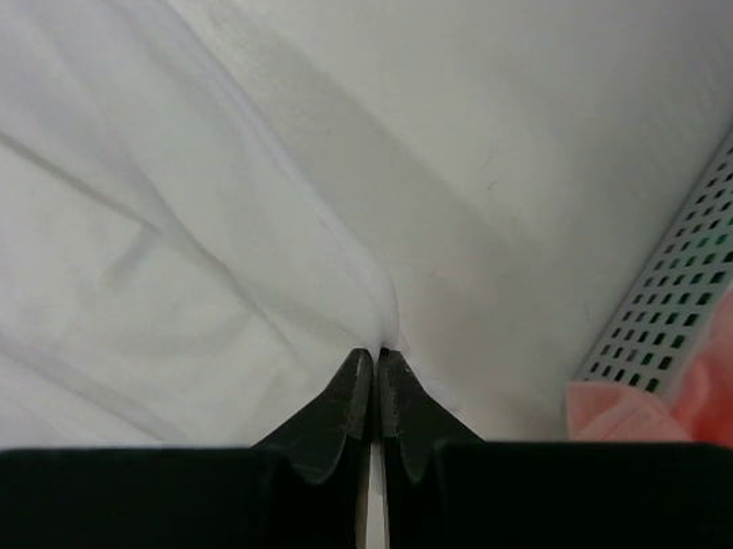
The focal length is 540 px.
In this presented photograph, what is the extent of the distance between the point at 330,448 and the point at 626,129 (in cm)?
27.1

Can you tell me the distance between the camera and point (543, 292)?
28.2 cm

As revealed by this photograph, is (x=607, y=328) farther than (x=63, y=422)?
Yes

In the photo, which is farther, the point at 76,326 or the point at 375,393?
the point at 76,326

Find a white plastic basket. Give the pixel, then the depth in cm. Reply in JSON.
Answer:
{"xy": [705, 263], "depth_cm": 23.3}

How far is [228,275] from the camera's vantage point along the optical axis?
24.4 centimetres

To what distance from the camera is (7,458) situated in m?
0.03

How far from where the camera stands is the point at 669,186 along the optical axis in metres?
0.29

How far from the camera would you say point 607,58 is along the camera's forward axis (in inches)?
10.91

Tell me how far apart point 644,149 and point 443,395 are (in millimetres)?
171

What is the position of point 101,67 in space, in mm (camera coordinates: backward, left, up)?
(-227, 112, 88)

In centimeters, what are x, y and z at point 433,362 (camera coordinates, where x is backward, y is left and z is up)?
(-27.2, -3.4, -4.5)

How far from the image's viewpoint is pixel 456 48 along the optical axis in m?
0.26

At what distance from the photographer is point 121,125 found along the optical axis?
23.1 centimetres

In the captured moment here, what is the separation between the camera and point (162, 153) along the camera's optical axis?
236 millimetres

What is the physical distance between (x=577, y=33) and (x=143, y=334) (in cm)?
25.8

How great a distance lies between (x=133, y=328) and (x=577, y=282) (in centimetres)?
22.3

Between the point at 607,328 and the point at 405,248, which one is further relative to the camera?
the point at 607,328
